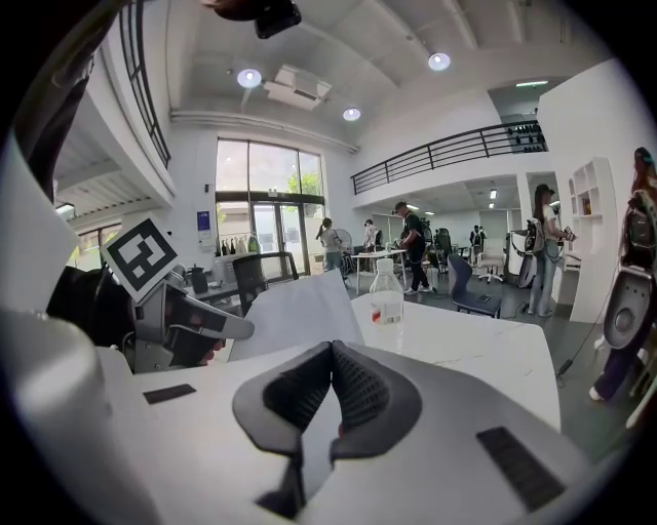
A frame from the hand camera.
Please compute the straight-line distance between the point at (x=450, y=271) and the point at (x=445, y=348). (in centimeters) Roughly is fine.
roughly 121 centimeters
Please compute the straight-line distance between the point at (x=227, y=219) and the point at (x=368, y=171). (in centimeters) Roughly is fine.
roughly 528 centimeters
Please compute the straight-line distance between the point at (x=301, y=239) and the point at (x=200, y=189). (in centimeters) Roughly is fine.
roughly 343 centimeters
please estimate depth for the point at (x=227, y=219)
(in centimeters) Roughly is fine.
roughly 379 centimeters
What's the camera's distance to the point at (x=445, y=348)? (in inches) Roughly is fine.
roughly 12 inches
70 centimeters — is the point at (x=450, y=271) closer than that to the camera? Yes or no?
no
